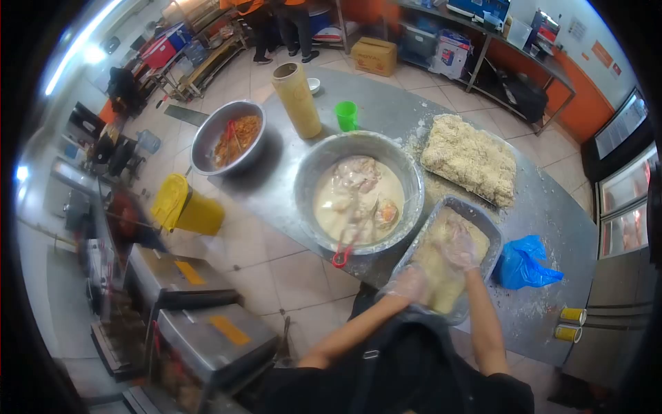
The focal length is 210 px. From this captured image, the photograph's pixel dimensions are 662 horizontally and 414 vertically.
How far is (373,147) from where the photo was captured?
64.3 centimetres

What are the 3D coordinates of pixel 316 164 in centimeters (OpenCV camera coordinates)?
(-8.2, -16.7, 68.0)

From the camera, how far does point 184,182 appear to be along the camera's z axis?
125.8 centimetres

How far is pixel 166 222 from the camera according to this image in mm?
1135

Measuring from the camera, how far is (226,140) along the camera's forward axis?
843mm

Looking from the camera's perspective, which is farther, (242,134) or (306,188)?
(242,134)

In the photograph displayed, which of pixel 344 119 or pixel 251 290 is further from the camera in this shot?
pixel 251 290

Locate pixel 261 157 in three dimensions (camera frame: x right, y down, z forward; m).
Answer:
(-0.322, -0.233, 0.786)

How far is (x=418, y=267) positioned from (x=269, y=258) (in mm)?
1303

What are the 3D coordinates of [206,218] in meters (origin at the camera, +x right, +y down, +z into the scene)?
(-1.184, 0.031, 1.591)

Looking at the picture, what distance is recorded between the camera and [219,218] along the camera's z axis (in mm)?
1643

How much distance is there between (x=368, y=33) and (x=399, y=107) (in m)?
2.007

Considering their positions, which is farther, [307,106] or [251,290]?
[251,290]

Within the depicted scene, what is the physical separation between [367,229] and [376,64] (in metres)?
2.028

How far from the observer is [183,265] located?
1.058 m

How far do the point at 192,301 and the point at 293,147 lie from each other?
953mm

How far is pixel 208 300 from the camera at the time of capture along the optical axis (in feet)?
3.261

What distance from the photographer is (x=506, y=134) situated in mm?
1812

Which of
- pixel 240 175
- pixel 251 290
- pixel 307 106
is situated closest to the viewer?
pixel 307 106

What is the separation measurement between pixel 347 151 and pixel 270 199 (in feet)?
1.107

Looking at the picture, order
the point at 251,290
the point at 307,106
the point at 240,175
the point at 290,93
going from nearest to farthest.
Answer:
the point at 290,93 → the point at 307,106 → the point at 240,175 → the point at 251,290

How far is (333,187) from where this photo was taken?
0.694 meters

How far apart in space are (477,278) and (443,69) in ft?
7.065
